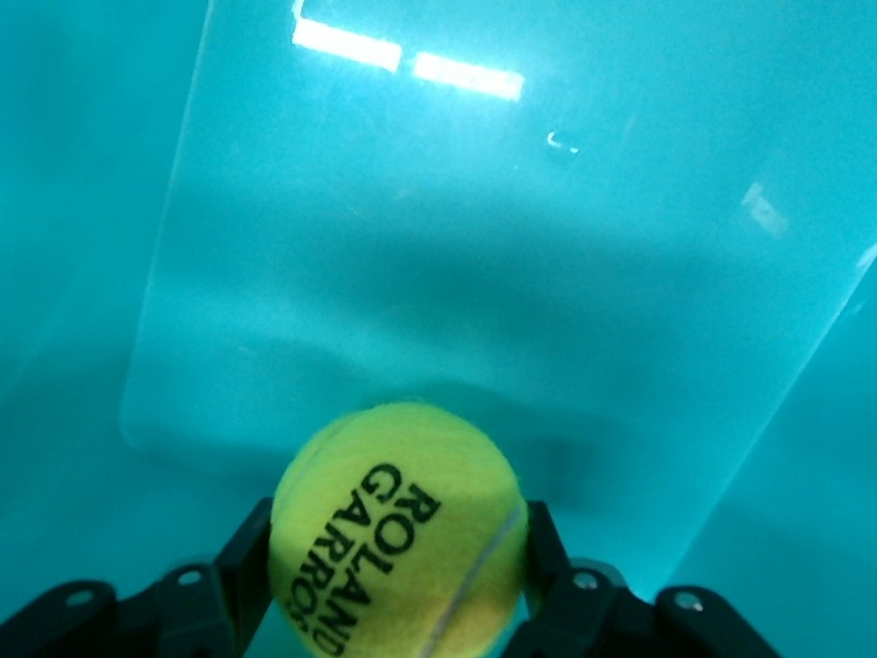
Right now, the ball at (398, 529) is 48 millimeters from the gripper tips.
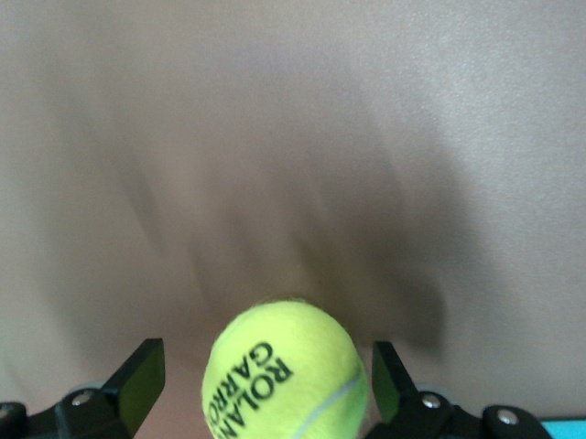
Right now, the ball at (286, 370) is 44 millimeters from the gripper tips.
